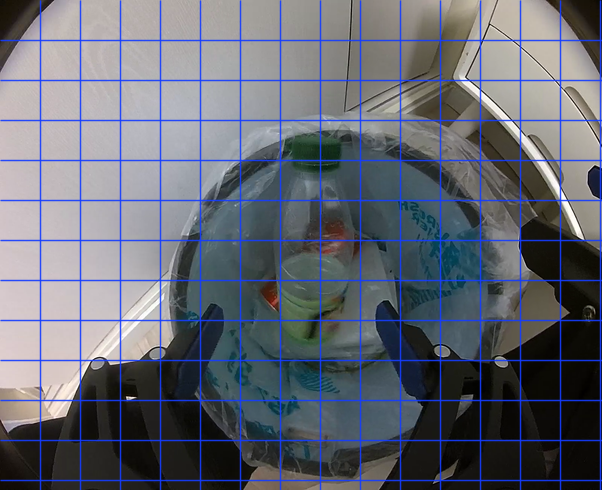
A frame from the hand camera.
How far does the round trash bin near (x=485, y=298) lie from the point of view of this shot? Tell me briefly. It's 131 mm away.
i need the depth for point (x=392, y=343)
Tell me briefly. 85 mm, roughly.
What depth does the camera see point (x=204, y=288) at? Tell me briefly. It's 176 mm away.
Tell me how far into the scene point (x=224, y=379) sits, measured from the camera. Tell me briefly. It's roughly 150 mm from the lens.
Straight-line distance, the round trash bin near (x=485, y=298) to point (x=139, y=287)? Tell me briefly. Approximately 470 mm.
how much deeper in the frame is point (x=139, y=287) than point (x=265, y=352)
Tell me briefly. 78 mm behind.
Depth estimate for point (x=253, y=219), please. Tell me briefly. Roughly 200 mm from the viewpoint.
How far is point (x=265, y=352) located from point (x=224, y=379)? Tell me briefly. Roughly 111 mm in a straight line.
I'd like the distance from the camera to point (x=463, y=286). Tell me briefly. The camera is 157 mm from point (x=463, y=286).
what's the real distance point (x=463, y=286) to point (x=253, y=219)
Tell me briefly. About 191 mm.
